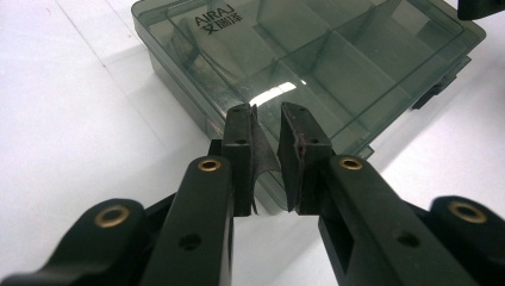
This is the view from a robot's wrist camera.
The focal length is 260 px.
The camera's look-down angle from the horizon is 62°.
